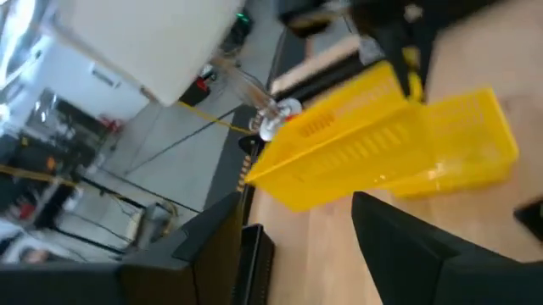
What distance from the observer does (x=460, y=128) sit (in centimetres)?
37.0

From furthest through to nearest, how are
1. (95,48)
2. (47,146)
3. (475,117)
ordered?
1. (47,146)
2. (95,48)
3. (475,117)

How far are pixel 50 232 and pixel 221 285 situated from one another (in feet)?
10.887

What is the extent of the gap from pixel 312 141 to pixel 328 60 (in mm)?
465

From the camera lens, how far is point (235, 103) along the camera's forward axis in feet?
11.052

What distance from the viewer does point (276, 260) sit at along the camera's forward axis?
1.537 ft

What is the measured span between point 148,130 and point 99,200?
6.861 ft

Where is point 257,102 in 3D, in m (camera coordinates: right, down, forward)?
(-0.036, -0.117, 0.606)

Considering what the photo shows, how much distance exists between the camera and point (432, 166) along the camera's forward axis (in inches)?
7.49

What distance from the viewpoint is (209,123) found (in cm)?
356.1

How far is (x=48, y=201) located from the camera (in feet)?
8.669

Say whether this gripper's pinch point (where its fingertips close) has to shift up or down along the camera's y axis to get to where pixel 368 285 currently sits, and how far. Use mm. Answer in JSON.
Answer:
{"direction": "down", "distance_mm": 146}

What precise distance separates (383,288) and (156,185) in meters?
3.810

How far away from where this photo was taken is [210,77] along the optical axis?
4524 millimetres

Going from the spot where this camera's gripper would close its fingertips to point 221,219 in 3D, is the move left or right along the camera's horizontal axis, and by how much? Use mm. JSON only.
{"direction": "left", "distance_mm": 25}

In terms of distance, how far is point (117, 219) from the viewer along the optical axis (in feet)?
10.026

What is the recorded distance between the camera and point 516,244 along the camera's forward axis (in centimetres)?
27.4

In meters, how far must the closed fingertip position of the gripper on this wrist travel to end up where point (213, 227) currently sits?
0.046

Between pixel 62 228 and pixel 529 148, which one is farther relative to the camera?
pixel 62 228

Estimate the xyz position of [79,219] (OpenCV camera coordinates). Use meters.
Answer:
(-2.209, 0.726, 3.095)

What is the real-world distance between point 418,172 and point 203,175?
2.766 meters

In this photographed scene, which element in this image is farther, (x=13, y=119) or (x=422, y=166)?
(x=13, y=119)

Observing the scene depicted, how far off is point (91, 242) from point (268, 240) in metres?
2.934

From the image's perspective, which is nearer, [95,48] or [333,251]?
[333,251]

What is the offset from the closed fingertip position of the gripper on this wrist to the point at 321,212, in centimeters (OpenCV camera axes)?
(6.9, 7.7, 35.2)

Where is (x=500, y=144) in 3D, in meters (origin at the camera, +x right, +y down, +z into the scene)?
(0.260, -0.012, 0.312)

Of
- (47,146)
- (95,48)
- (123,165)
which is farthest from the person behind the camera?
(123,165)
